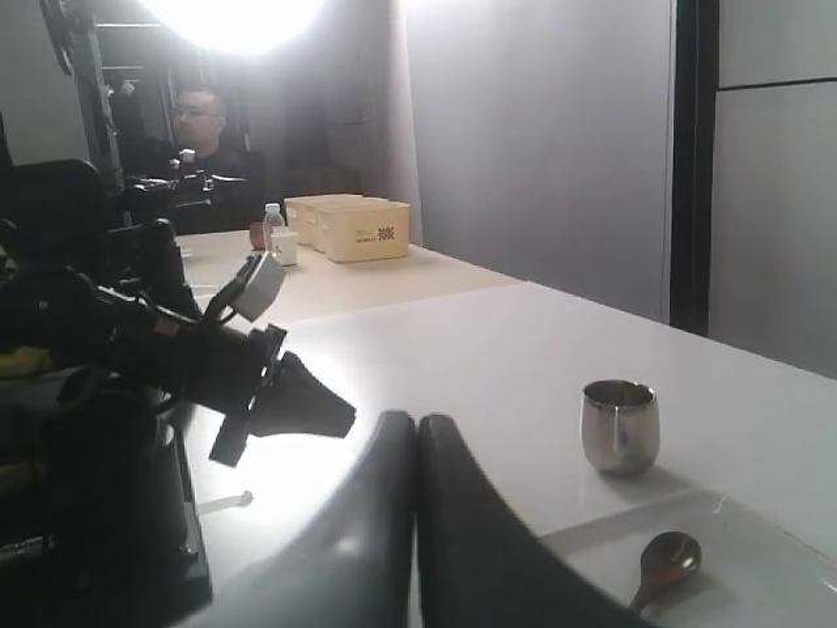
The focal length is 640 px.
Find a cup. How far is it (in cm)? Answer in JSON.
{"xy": [620, 411], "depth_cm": 59.0}
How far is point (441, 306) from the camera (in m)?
1.223
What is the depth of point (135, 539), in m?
0.485
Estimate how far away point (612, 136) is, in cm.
154.9
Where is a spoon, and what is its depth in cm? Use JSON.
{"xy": [670, 561], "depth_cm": 47.5}
